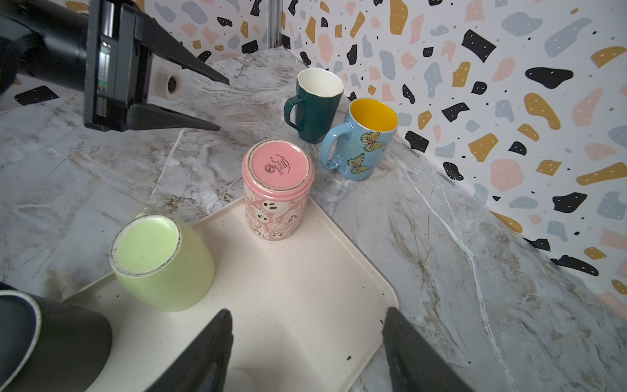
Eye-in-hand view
**Teleop here, how wide is the blue butterfly mug @ (364, 135) so I can set the jaws? [m] No need to be exact. Tell me briefly.**
Looks like 0.09 m.

**Teleop here, how wide is the dark green mug @ (318, 83) so I can set the jaws? [m] No need to be exact. Tell me briefly.**
Looks like 0.08 m.

**From where this photo was taken, how far away is the cream plastic tray? [m] No need to be exact. Tell me briefly.**
Maybe 0.30 m.

**Let me know the depth of the pale green mug @ (159, 256). [m] No need to be exact. Tell me briefly.**
0.20 m, roughly.

